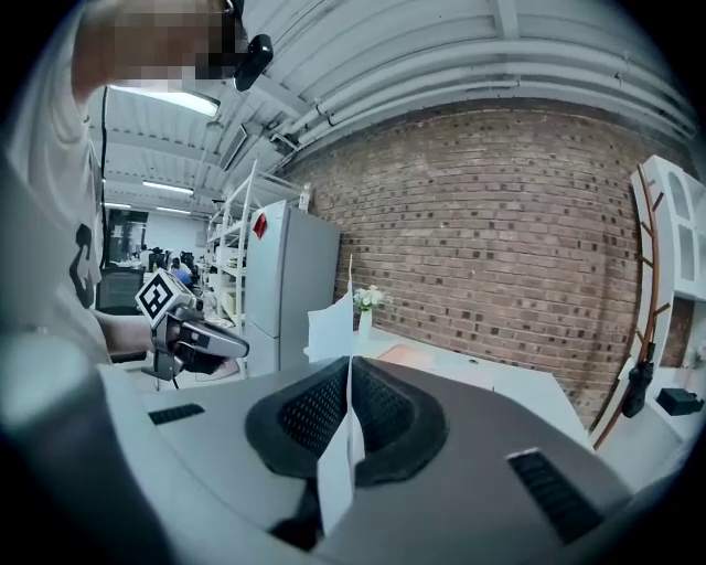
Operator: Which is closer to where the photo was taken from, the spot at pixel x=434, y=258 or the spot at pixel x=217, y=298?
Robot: the spot at pixel x=434, y=258
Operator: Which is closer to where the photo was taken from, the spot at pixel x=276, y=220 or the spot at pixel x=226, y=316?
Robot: the spot at pixel x=276, y=220
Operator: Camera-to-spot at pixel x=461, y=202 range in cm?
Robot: approx. 87.5 centimeters
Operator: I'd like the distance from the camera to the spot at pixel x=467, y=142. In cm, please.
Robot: approx. 81.7 centimeters
